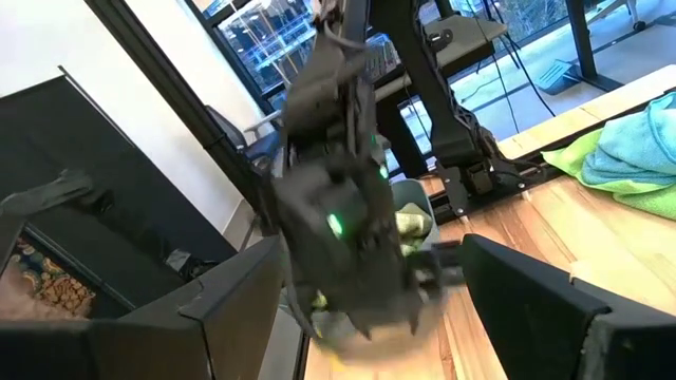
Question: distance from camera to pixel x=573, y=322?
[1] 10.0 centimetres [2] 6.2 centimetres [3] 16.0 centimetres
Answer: [2] 6.2 centimetres

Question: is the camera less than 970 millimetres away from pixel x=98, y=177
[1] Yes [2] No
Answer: [2] No

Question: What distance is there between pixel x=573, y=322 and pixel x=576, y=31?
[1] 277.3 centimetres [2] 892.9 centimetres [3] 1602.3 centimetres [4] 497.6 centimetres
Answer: [1] 277.3 centimetres

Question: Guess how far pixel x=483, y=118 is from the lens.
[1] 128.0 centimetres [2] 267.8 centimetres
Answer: [2] 267.8 centimetres

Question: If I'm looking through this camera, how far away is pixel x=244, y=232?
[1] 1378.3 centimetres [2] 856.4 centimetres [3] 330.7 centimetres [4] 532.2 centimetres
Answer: [3] 330.7 centimetres

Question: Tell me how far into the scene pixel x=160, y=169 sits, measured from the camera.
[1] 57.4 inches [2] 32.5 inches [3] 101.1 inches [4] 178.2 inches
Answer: [3] 101.1 inches

